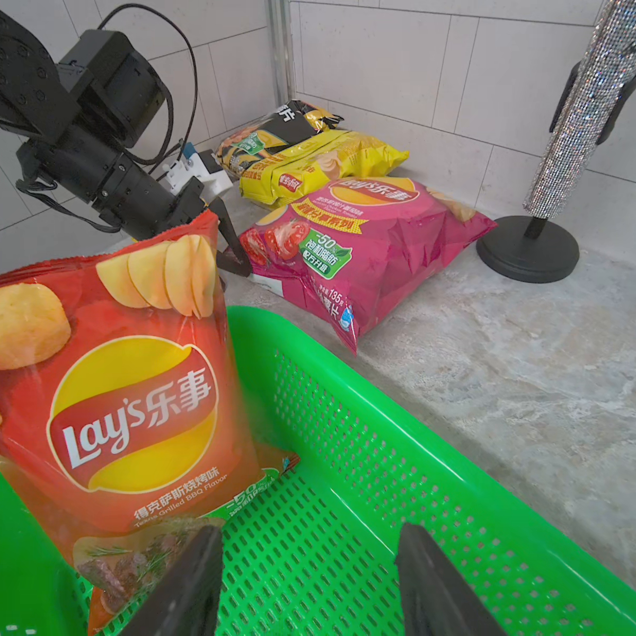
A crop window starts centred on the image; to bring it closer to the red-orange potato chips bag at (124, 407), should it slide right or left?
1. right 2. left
2. left
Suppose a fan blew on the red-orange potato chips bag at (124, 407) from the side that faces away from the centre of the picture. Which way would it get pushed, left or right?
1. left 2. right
2. right
